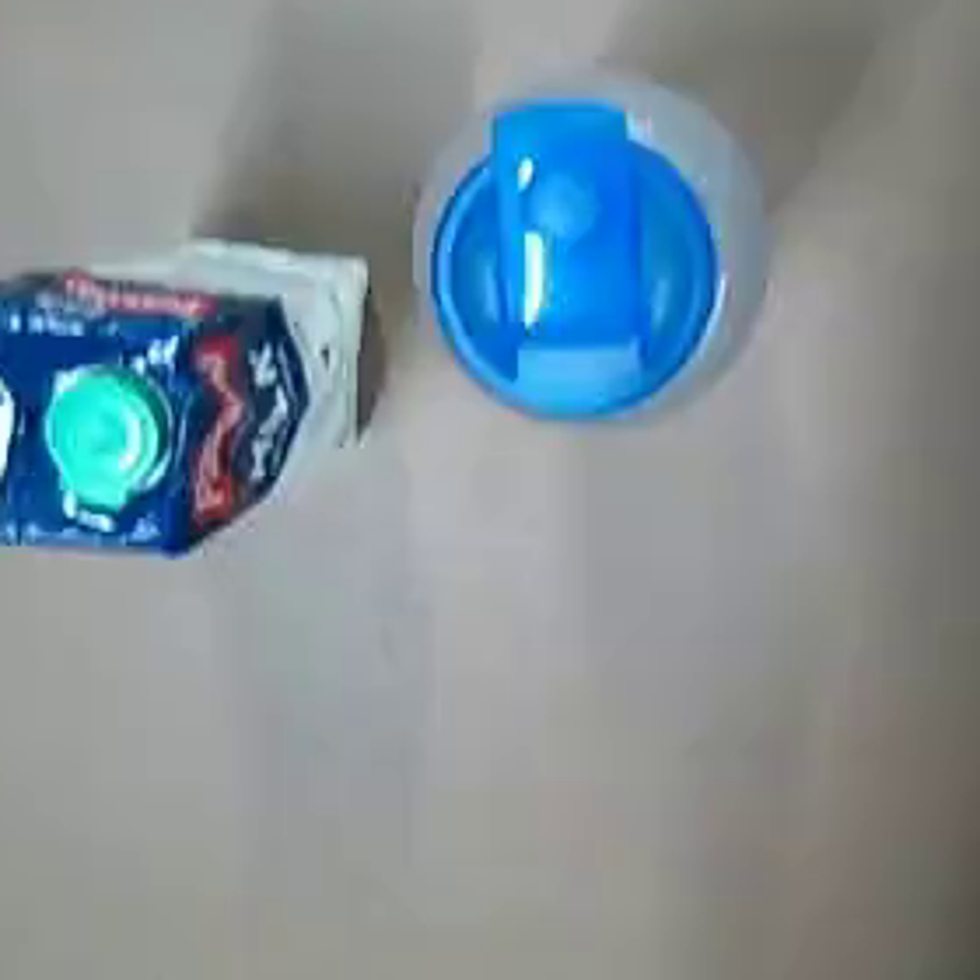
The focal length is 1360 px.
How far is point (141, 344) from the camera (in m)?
0.362
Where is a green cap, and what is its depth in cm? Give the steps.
Position in the image: (103, 418)
Endpoints: (106, 369), (106, 509)
Span in the image = 509 - 369 = 140 px
Actual span ≈ 3.8 cm
Depth = focal length · actual span / span in the image = 1360 · 3.8 / 140 = 36.9 cm
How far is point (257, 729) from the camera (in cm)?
60.1
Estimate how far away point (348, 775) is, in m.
0.607
